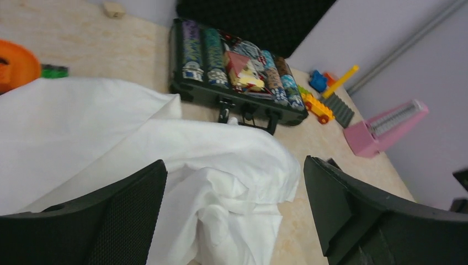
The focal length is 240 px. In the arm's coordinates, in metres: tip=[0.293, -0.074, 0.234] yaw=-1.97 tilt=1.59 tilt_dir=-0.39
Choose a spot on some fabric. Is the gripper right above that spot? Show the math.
Fabric: pixel (90, 129)
Going straight down, the gripper lands at: (170, 230)
Error right in the picture ≈ -0.120 m
Error up in the picture ≈ 0.134 m
Picture right, in the arm's axes = (cos(yaw), sin(yaw)) = (cos(-1.97), sin(-1.97)) = (-0.389, -0.921)
Picture up, in the arm's axes = (-sin(yaw), cos(yaw)) = (0.921, -0.389)
Move = error right · picture right + error up · picture up = -0.120 · (-0.389, -0.921) + 0.134 · (0.921, -0.389) = (0.170, 0.058) m
New position = tip + move = (0.293, -0.074) + (0.170, 0.058) = (0.463, -0.016) m
Length of the move = √(0.170² + 0.058²) = 0.180 m
Lined up (within 0.02 m)? 0.180 ≥ 0.02, so no
